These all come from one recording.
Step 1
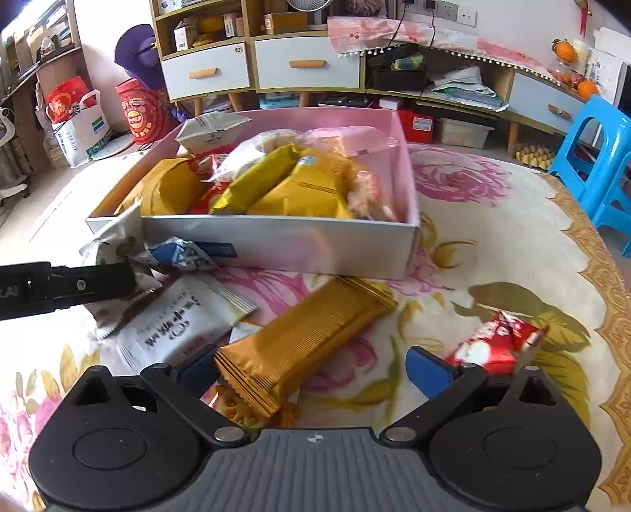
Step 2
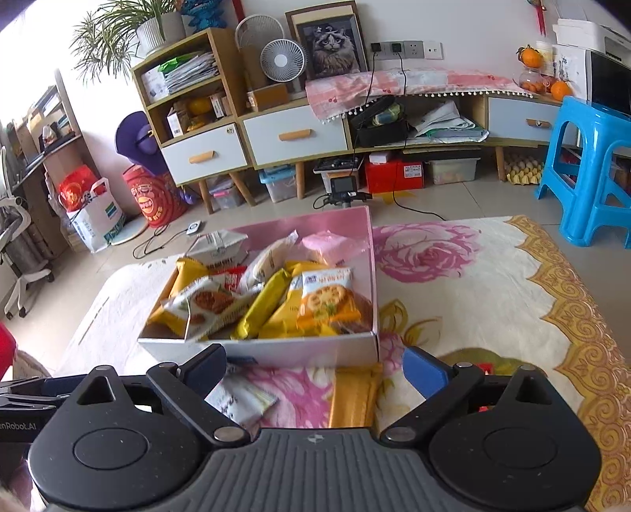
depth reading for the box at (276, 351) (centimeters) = 23.8
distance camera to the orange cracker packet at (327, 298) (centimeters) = 23.1
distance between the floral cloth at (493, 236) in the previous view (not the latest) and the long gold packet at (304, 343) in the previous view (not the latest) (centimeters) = 18.0
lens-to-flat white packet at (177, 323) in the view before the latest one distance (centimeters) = 15.4
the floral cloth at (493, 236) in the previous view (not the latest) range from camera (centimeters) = 20.9
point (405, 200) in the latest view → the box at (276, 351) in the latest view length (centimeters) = 94.4
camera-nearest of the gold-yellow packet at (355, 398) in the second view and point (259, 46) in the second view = gold-yellow packet at (355, 398) in the second view
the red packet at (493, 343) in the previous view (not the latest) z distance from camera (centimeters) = 12.3
